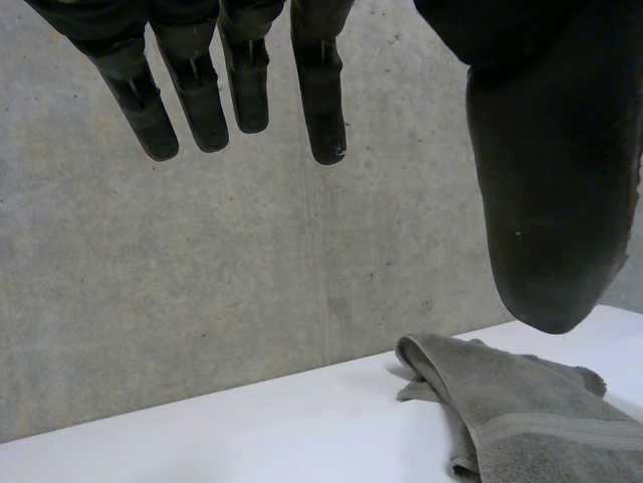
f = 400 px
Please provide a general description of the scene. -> A crumpled grey towel lies on a smooth white surface in front of a bare concrete wall. The black fingers of a robotic hand extend into view from above, with a thick thumb-like digit on the right.
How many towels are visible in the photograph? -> One towel.
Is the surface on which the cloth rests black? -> No, it is white.
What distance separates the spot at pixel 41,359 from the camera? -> Roughly 57.7cm from the viewpoint.
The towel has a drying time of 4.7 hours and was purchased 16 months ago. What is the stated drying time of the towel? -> 4.7 hours.
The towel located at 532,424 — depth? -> I'd say 38.2cm.
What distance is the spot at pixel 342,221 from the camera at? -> 70.1cm, roughly.
